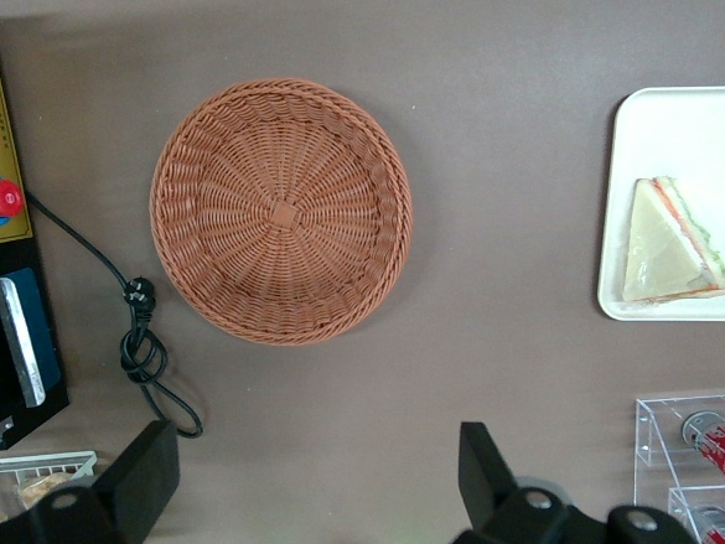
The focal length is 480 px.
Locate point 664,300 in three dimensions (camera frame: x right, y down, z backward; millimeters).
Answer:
(349, 33, -554)

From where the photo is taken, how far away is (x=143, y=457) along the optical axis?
12.4cm

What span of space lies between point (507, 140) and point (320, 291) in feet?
0.922

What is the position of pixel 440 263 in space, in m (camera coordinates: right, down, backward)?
(0.095, -0.010, -0.586)

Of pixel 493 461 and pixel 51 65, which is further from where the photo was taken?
pixel 51 65

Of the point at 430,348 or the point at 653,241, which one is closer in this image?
the point at 653,241

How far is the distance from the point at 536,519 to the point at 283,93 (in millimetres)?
484

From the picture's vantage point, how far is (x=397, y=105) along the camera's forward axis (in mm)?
550

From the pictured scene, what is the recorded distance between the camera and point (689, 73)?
1.736ft

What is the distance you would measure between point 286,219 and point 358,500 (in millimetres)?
397

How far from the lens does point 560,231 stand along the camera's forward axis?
57.1 centimetres

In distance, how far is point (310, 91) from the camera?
1.639ft

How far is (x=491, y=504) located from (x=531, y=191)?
50.2 centimetres

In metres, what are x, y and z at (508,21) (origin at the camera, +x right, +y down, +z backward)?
(0.160, -0.274, -0.527)

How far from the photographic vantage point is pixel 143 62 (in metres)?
0.554

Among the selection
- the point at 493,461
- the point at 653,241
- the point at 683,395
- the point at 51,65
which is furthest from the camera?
the point at 683,395

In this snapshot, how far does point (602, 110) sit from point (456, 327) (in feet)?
0.984

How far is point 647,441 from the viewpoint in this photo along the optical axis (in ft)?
2.032

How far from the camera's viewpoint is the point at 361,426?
63.6 cm

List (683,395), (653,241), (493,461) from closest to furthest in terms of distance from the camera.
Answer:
1. (493,461)
2. (653,241)
3. (683,395)

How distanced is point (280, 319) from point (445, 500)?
340 mm

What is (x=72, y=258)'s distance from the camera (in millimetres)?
607

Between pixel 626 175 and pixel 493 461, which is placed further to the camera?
pixel 626 175
